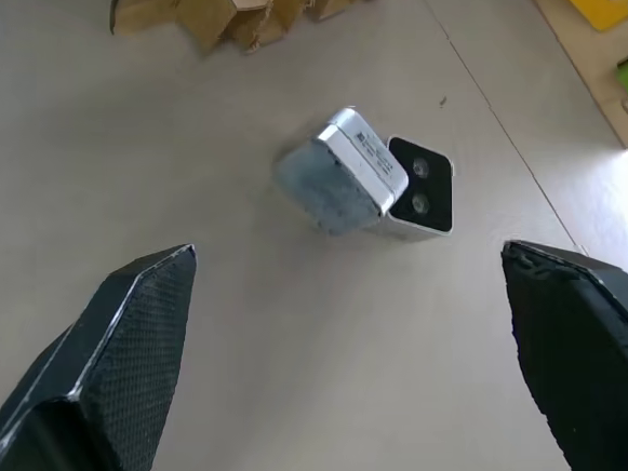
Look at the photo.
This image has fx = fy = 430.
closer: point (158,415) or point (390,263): Point (158,415)
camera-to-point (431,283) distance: 22.4 cm
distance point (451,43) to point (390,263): 16.7 cm
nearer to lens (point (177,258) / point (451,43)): Point (177,258)
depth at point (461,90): 27.6 cm
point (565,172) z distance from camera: 32.1 cm
